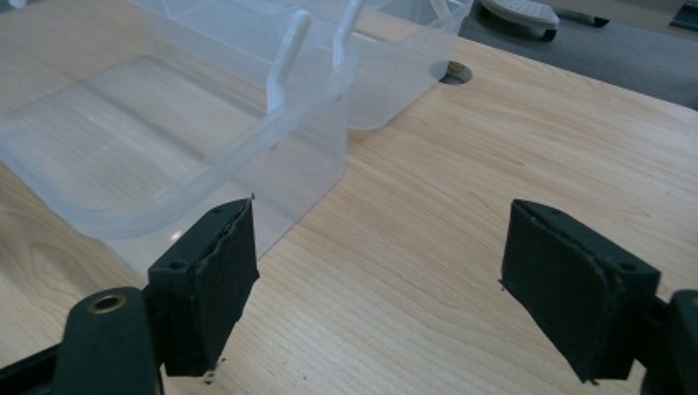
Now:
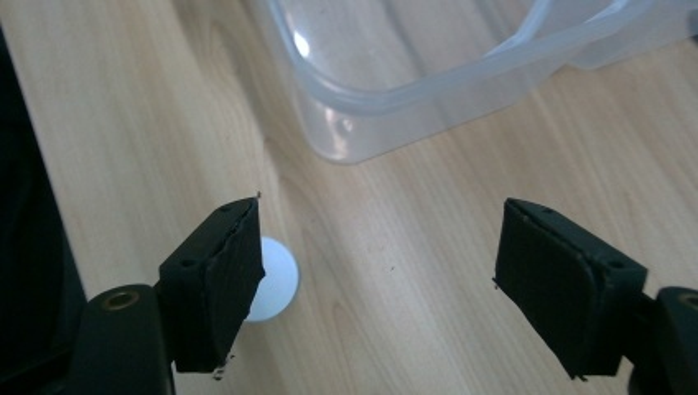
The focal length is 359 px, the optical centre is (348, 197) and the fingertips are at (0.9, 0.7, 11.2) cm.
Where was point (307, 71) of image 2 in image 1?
[87, 217]
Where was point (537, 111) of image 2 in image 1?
[364, 171]
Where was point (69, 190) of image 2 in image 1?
out of view
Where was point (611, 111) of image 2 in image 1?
[419, 145]
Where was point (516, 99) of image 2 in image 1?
[343, 172]
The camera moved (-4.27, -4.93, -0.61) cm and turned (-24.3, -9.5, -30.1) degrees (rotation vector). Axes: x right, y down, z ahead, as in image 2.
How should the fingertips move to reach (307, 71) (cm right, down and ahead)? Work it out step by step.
Match in image 1: (87, 217)
Lens distortion: small
Without the rotation = (87, 217) rotated by (24.3, 9.5, 30.1) degrees = (203, -59)
Shift in y = -59 - 71 = -130 px
Pixels from centre = -59 - 197 = -256 px
Depth = (focal length * move down - pixels from centre * move ahead) / shift = (359 * (-4.93) - (-256) * (-0.61)) / (-130) = (-1769.87 - 156.16) / (-130) = -1926.03 / (-130) = 14.8 cm
Right of the camera = (x - centre x) * depth / focal length = (307 - 348) * 14.8 / 359 = -1.7 cm
Down from the camera = (y - centre y) * depth / focal length = (71 - 197) * 14.8 / 359 = -5.2 cm
Offset = (right, down, depth) - fingertips = (-1.7, -5.2, 14.8) - (0.9, 0.7, 11.2) = (-2.6, -5.9, 3.6) cm
Is that point where the fingertips would close? no
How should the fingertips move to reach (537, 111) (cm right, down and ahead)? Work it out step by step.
Match in image 1: (364, 171)
Lens distortion: small
Without the rotation = (364, 171) rotated by (24.3, 9.5, 30.1) degrees = (485, 39)
Shift in y = 39 - 111 = -72 px
Pixels from centre = 39 - 197 = -158 px
Depth = (focal length * move down - pixels from centre * move ahead) / shift = (359 * (-4.93) - (-158) * (-0.61)) / (-72) = (-1769.87 - 96.38) / (-72) = -1866.25 / (-72) = 25.9 cm
Right of the camera = (x - centre x) * depth / focal length = (537 - 348) * 25.9 / 359 = 13.6 cm
Down from the camera = (y - centre y) * depth / focal length = (111 - 197) * 25.9 / 359 = -6.2 cm
Offset = (right, down, depth) - fingertips = (13.6, -6.2, 25.9) - (0.9, 0.7, 11.2) = (12.7, -6.9, 14.7) cm
Is that point where the fingertips would close? no
